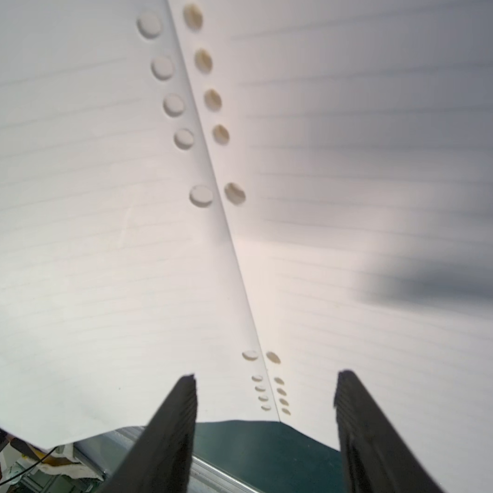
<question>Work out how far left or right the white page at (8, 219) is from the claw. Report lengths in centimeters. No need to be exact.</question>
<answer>9 cm to the left</answer>
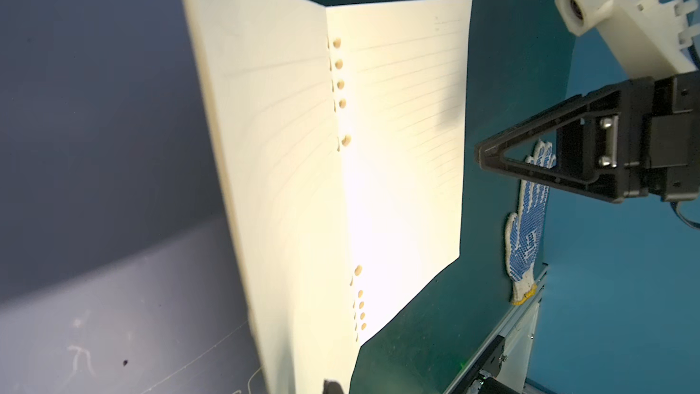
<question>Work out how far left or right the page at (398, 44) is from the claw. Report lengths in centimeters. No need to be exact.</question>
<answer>6 cm to the right</answer>
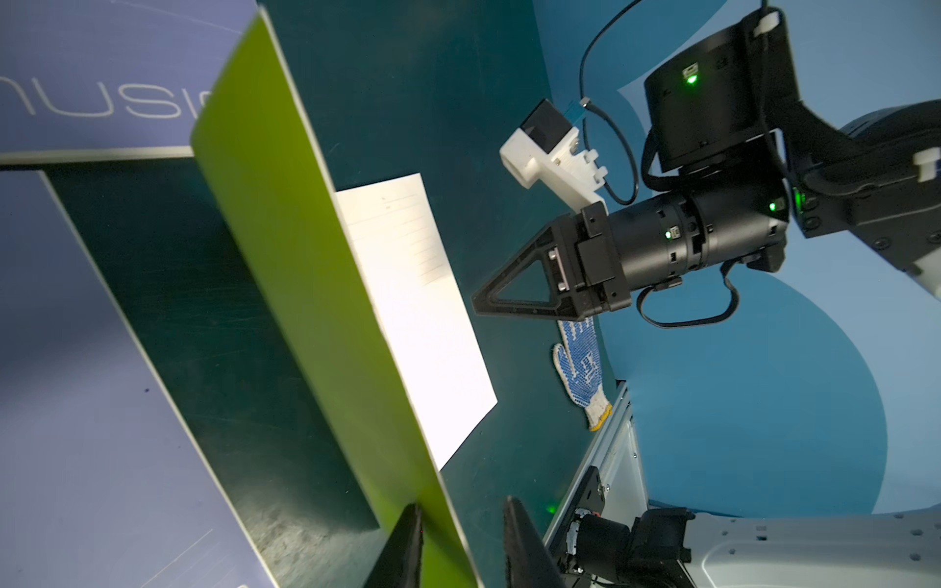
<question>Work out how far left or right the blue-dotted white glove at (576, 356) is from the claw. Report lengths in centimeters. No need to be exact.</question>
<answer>16 cm to the right</answer>
